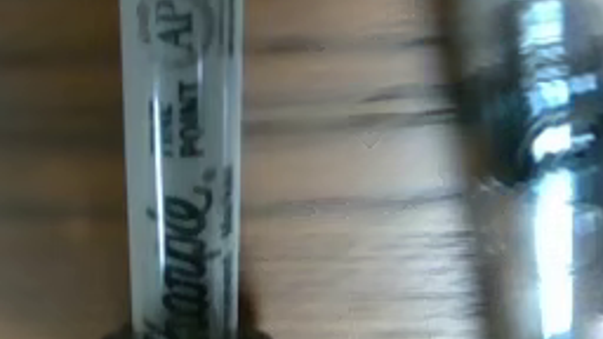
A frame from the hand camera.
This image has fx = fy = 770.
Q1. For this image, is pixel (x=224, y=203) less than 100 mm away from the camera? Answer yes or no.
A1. Yes

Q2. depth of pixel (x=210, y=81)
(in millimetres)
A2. 70 mm

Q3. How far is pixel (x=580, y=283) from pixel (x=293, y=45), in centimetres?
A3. 4.2 cm

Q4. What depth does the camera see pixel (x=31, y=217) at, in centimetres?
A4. 8.9 cm

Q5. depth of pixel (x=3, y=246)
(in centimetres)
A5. 9.1 cm

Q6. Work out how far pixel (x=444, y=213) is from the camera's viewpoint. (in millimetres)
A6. 92 mm

